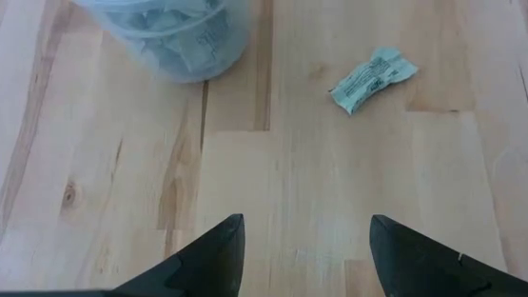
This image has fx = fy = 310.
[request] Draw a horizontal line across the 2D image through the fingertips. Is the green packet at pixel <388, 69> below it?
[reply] no
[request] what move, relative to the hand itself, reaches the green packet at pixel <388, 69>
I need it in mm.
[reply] 62 to the right, then 52 up, then 121 forward
